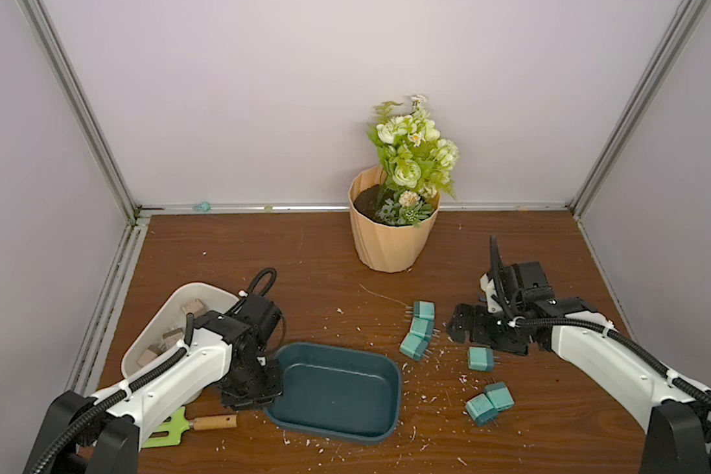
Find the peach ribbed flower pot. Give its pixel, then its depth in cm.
(381, 245), 99.9 cm
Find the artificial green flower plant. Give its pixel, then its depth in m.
(417, 165), 0.924 m
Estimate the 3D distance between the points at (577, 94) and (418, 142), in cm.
38.6
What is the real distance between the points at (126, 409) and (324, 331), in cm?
57.8
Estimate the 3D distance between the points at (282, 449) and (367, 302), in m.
0.36
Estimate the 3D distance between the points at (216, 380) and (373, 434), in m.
0.32
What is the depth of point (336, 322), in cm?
102.7
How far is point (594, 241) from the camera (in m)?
1.22
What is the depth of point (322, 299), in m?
1.06
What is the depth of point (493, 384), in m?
0.91
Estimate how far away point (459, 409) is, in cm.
89.2
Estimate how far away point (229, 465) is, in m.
0.84
